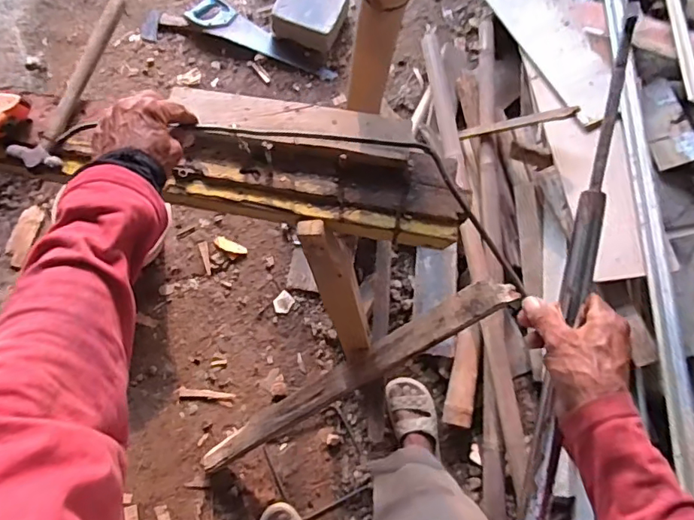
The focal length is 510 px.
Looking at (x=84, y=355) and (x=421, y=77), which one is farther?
(x=421, y=77)

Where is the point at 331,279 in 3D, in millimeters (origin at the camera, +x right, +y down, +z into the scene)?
(-24, 28, 748)

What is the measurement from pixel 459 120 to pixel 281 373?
0.956 m

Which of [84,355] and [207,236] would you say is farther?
[207,236]

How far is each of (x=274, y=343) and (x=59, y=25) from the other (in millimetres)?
1326

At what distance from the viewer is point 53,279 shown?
0.347 metres

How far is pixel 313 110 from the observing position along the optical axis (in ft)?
2.179

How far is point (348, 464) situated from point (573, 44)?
4.378ft

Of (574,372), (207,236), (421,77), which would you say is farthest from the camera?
(421,77)

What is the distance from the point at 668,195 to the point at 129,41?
70.11 inches

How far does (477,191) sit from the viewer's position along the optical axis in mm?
1506

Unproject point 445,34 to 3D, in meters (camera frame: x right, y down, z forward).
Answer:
(0.339, -0.783, 1.775)

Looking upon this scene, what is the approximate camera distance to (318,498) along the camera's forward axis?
1.358 metres

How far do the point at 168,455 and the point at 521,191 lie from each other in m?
1.196

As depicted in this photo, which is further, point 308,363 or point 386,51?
point 308,363

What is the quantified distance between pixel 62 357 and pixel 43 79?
1632 millimetres

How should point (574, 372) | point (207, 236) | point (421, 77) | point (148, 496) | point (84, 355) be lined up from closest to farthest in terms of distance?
1. point (84, 355)
2. point (574, 372)
3. point (148, 496)
4. point (207, 236)
5. point (421, 77)

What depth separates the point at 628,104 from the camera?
1336 millimetres

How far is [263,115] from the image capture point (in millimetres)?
655

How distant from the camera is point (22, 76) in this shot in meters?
1.540

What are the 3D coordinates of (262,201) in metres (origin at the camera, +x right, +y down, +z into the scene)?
(-0.110, -0.077, 0.654)

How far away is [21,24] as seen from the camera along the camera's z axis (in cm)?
161.8

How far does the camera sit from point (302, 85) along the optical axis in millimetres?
1701
